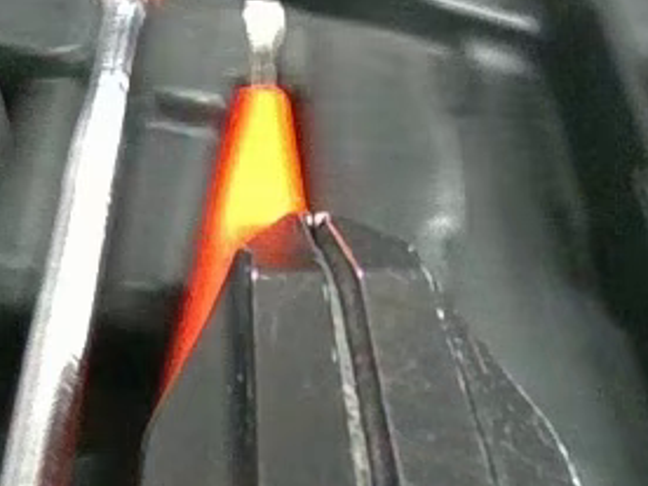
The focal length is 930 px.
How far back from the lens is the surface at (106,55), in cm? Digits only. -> 11.3
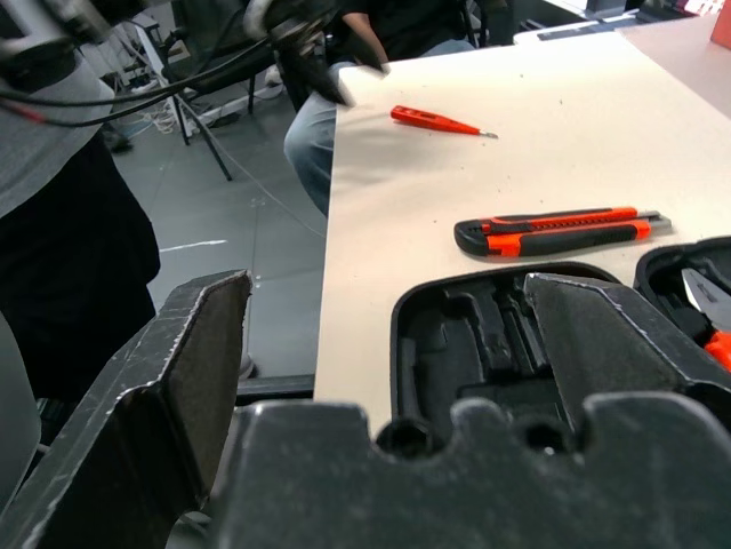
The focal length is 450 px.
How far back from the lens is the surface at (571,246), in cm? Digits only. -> 31.7
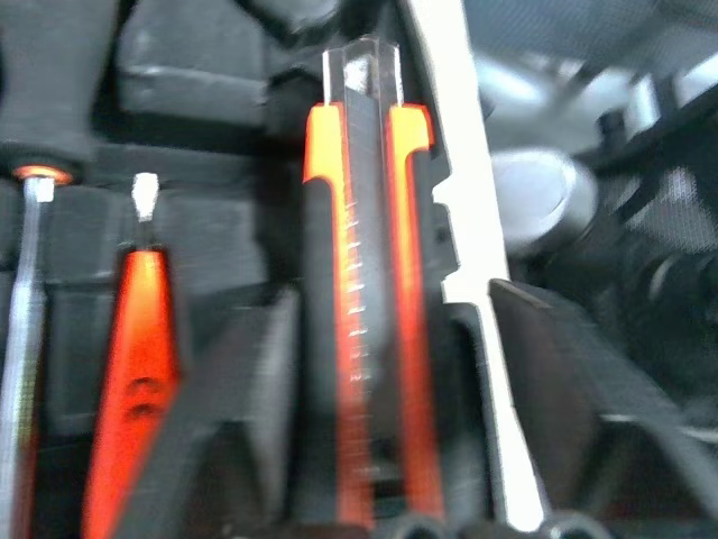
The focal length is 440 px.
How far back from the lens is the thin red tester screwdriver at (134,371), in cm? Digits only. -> 8.6
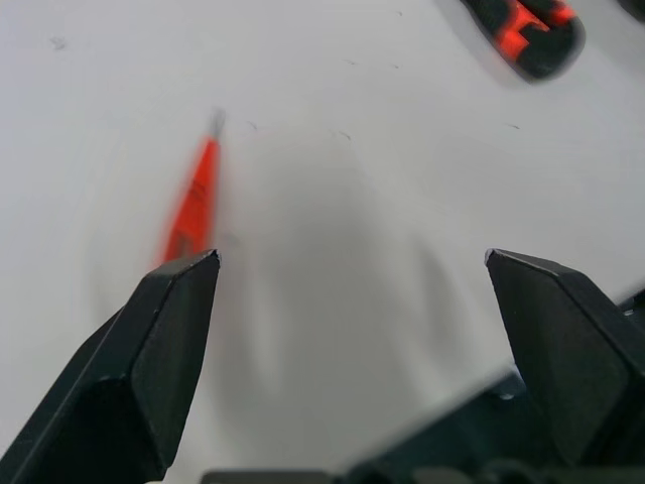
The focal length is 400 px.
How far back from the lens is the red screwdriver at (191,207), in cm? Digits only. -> 17.5
